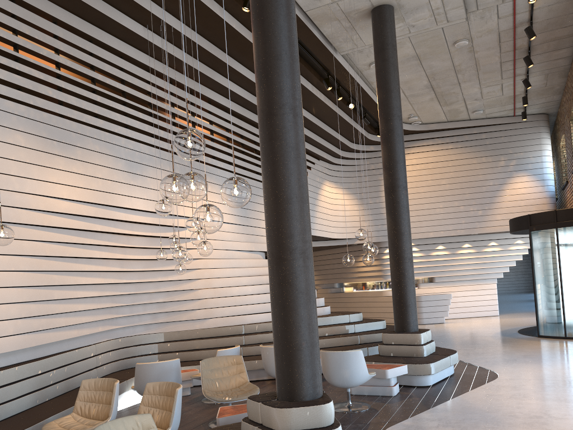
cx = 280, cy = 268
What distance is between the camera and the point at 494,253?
1617 cm

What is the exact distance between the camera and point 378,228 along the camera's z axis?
15797 millimetres

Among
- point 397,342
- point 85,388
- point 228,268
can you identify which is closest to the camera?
point 85,388

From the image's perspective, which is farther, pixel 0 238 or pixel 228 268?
pixel 228 268

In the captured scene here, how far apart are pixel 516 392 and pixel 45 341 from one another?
6024mm

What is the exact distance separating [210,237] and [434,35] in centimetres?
575

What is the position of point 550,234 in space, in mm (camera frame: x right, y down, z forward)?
(5859, -741, 10723)

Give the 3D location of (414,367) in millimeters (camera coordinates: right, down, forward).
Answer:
(1908, 1415, 7044)

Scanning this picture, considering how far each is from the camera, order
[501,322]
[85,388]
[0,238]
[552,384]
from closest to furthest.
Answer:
[0,238], [85,388], [552,384], [501,322]

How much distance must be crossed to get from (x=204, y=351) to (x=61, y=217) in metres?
3.51

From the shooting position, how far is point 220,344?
8784 mm

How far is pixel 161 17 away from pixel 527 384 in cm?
736

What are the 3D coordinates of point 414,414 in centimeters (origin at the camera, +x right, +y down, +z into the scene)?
(157, 171, 579)

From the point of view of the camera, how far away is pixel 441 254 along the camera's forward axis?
16.1 metres

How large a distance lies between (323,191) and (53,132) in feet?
31.8

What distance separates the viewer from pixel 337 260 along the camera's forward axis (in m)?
17.9

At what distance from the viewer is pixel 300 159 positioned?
13.0 feet

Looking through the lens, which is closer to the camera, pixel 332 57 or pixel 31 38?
pixel 31 38

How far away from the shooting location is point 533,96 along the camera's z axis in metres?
13.2

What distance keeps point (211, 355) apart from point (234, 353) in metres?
1.69

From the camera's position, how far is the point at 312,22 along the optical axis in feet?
28.2

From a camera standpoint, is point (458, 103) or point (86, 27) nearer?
point (86, 27)

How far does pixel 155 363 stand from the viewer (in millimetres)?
6146
